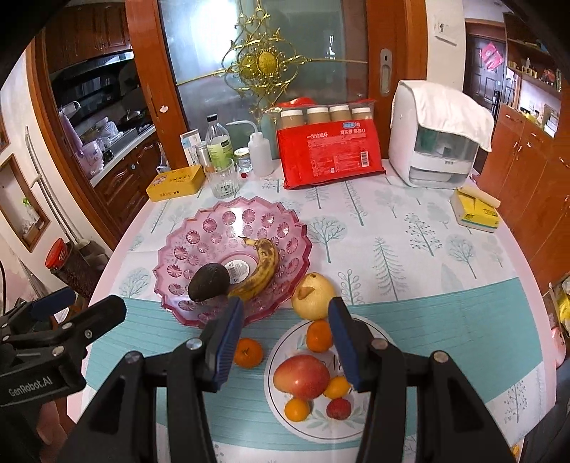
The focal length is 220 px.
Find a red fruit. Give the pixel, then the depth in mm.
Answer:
(338, 409), 214 mm

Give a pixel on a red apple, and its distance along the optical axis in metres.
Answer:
(302, 376), 0.217 metres

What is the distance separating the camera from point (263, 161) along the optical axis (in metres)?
0.592

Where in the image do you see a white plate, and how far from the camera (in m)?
(281, 342), 0.309 m

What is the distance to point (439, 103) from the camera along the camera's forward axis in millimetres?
335

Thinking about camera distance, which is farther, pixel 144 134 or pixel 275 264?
pixel 144 134

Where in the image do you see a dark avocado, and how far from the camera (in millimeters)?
(208,281), 324 millimeters

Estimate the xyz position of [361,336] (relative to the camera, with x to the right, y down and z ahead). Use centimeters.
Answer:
(3.1, 3.7, 8.0)

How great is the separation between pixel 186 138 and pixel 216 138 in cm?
14.7

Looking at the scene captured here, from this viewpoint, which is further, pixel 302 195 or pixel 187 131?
pixel 187 131

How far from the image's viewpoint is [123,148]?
1168 millimetres

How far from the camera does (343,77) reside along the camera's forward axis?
0.504m

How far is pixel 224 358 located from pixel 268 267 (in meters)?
0.277

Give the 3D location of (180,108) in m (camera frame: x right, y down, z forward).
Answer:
(-0.350, -0.453, 0.558)

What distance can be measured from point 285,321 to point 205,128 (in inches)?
25.99

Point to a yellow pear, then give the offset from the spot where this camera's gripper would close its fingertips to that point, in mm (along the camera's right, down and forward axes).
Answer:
(314, 294), offset (38, 33, 169)

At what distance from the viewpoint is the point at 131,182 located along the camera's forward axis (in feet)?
4.188

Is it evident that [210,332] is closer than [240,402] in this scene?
Yes

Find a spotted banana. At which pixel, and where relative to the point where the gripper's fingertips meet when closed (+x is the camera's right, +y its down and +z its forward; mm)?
[262,265], offset (-40, -2, 224)

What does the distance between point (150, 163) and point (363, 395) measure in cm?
196.6

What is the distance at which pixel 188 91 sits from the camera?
52.7 centimetres

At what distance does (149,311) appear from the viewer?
0.357 meters

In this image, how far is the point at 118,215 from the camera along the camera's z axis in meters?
1.156
